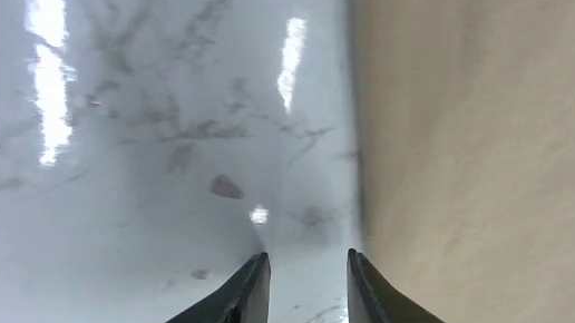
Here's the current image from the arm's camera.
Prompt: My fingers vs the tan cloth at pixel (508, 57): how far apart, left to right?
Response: 6.4 cm right

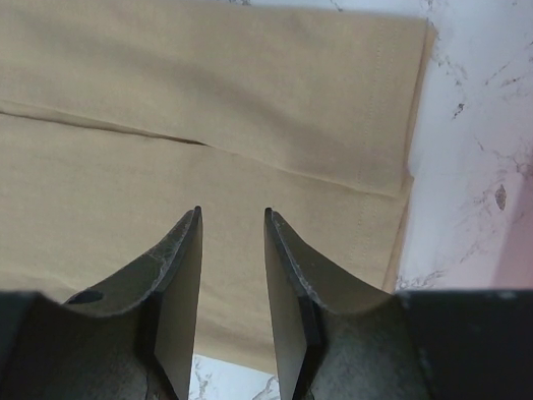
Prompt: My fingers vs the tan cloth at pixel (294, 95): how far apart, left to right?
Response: 3.6 cm right

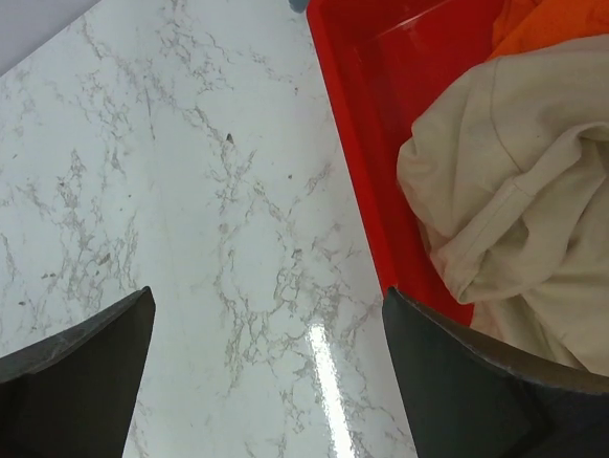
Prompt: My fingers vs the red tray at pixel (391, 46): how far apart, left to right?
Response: 12.1 cm right

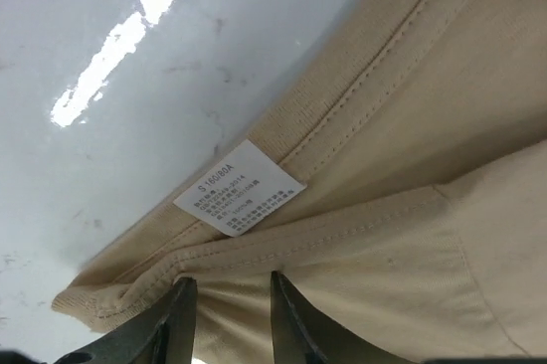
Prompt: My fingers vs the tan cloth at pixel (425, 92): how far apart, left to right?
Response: 5.9 cm right

